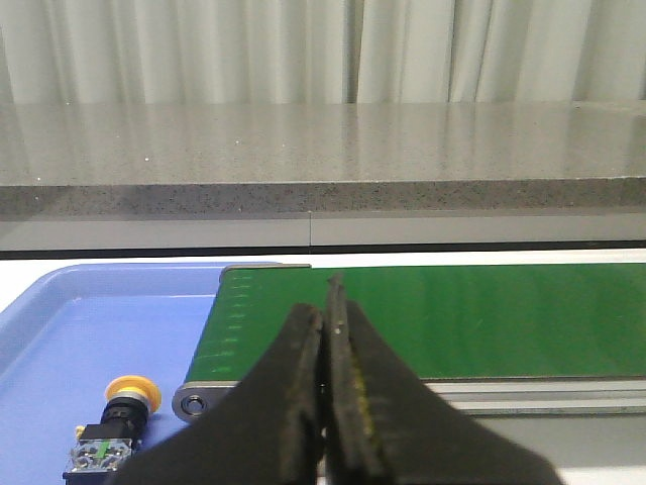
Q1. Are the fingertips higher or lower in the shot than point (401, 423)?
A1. Higher

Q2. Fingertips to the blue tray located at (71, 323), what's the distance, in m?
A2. 0.420 metres

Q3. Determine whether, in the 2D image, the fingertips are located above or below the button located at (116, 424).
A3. Above

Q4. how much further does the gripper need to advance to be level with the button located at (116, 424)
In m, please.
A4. 0.150 metres

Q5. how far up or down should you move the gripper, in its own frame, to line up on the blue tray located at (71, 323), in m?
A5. Down by 0.177 metres

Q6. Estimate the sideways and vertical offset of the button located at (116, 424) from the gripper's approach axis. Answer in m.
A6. Left by 0.125 metres and down by 0.153 metres

